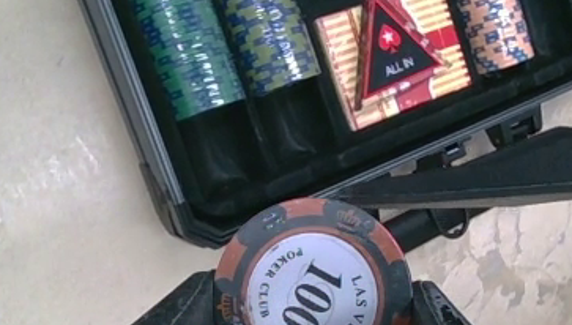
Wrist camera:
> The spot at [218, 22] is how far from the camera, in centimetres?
Somewhere near 33.9 centimetres.
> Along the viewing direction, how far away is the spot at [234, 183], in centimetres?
Looks like 36.5 centimetres.
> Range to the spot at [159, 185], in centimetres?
It's 33.4 centimetres away.
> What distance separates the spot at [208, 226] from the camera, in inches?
It's roughly 12.8 inches from the lens.
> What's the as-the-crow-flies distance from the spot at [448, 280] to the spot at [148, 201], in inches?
The distance is about 8.0 inches.
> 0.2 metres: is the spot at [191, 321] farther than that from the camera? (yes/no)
No.
